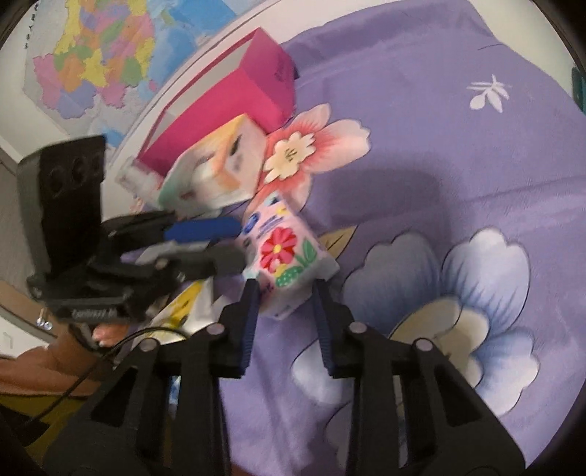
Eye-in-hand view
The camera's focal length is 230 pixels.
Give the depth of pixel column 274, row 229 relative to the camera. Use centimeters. Around 13.8 centimetres.
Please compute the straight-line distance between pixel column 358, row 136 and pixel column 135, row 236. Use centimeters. Around 20.2 centimetres.
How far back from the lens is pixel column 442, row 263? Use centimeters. Around 9.5 centimetres.
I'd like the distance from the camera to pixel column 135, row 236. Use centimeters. Around 15.3 centimetres.
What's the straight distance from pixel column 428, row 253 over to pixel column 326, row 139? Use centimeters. Around 13.9 centimetres.
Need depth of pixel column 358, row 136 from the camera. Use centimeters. Around 17.3 centimetres.
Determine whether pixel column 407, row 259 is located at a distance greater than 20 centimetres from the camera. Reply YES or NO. NO.
